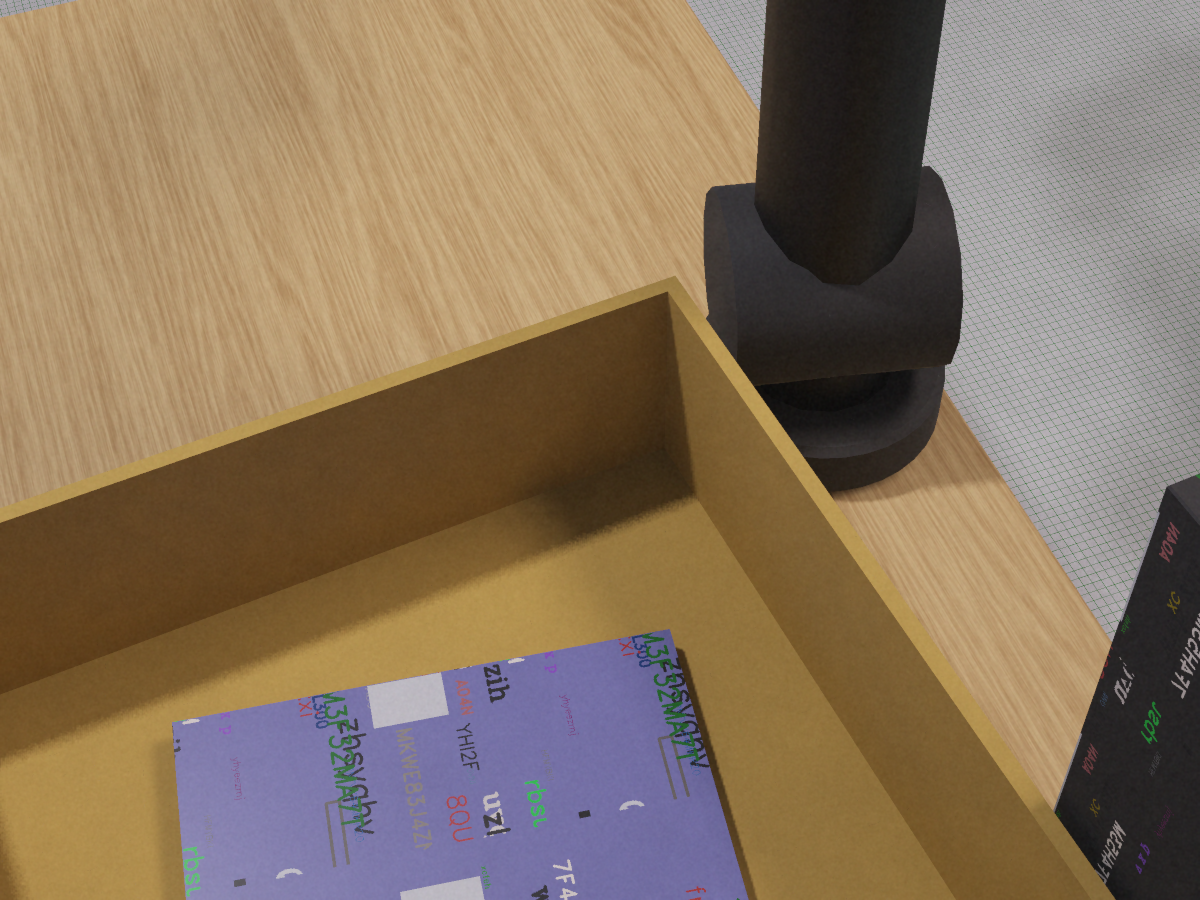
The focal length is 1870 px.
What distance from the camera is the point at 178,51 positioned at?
1212mm

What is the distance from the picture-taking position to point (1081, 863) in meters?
0.700

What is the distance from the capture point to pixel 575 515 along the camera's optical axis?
95.8 cm

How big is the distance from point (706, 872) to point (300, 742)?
196mm

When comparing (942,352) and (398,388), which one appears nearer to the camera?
(398,388)

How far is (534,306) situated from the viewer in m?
1.059

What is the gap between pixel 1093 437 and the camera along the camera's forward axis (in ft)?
5.841

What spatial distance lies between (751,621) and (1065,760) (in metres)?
0.161

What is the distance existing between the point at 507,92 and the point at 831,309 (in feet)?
1.216

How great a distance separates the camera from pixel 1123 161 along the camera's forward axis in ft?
6.668

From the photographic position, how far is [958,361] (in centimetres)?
184.6

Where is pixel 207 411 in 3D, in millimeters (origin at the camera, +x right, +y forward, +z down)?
(-213, 1011, -21)

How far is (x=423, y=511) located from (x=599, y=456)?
0.320 feet

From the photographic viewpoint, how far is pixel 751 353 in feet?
2.955

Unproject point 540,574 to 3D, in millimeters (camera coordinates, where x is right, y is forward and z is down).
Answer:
(-30, 934, 62)

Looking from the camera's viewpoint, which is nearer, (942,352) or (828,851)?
(828,851)

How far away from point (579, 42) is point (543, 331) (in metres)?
0.392

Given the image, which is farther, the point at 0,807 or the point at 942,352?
the point at 942,352

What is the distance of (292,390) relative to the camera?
1020 mm

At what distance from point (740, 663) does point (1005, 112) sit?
1339mm

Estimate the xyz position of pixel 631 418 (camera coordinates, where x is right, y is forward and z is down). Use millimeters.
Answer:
(16, 956, -16)
